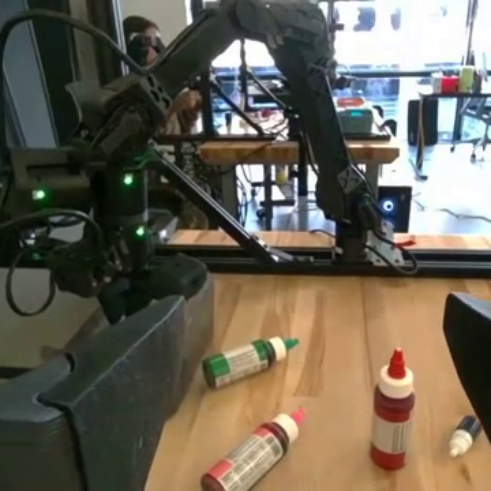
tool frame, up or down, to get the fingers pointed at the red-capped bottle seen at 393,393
Go down.
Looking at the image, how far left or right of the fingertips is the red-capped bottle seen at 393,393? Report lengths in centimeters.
8.0 centimeters to the right.
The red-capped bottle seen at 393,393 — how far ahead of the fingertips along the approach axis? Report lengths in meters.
The red-capped bottle seen at 393,393: 0.203 meters.
